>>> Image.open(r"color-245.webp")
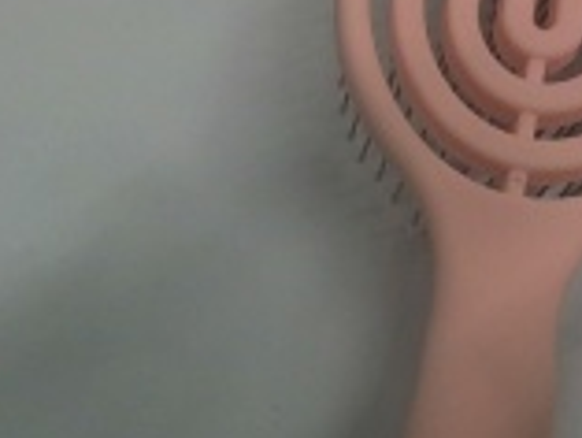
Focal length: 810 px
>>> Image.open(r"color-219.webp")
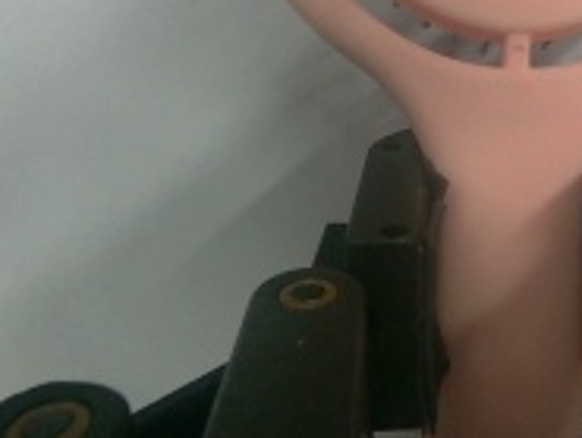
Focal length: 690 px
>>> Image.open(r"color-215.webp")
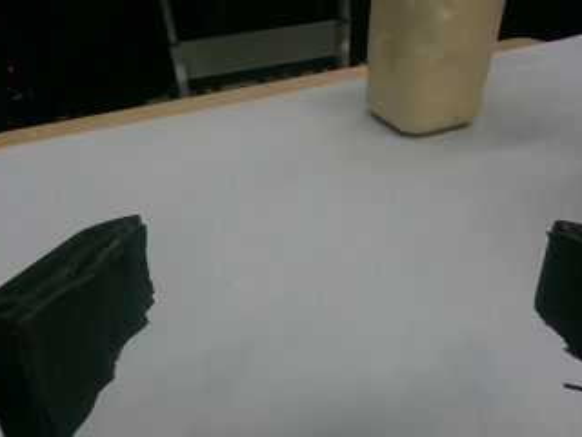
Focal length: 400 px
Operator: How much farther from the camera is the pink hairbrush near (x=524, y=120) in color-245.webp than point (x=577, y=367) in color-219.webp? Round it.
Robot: 6 cm
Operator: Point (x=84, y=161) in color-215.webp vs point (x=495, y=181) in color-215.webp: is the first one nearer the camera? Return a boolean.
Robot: false
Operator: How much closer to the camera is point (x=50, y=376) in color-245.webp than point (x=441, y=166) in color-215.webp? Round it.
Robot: 14 cm
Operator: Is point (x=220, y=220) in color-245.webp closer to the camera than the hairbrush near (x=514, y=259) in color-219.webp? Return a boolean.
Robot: false
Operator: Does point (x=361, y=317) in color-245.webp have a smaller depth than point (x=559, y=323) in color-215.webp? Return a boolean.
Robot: false
